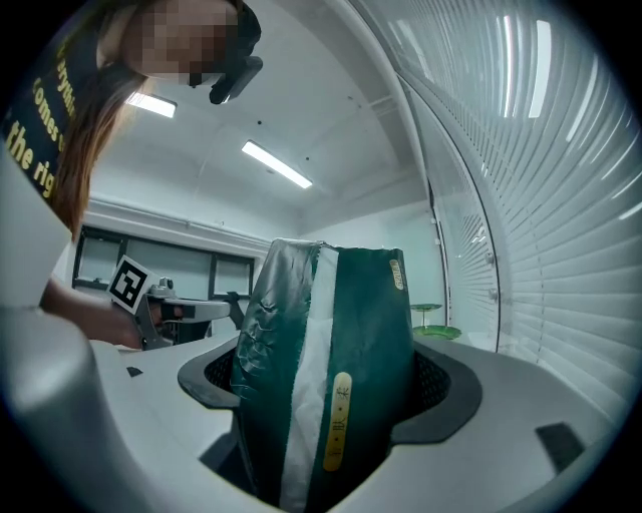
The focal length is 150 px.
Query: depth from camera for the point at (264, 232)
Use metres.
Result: 3.438
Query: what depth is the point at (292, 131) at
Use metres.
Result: 2.050
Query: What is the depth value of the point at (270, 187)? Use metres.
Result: 3.355
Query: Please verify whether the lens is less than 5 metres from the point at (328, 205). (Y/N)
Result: Y
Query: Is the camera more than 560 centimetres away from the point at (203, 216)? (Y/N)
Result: N
